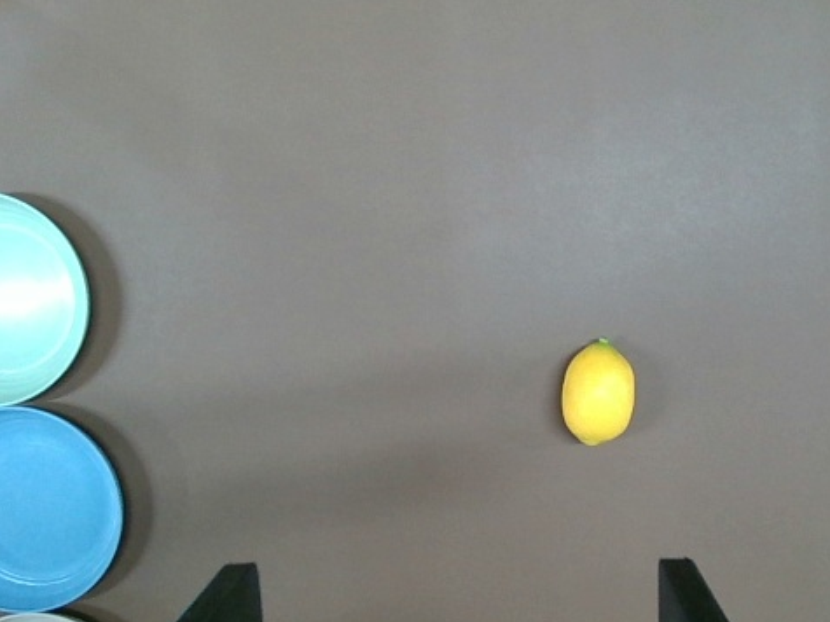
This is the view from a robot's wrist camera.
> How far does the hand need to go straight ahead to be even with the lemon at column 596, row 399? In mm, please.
398 mm
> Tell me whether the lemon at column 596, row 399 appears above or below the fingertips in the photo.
Above
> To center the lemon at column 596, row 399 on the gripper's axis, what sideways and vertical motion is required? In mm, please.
Right by 90 mm, then down by 49 mm
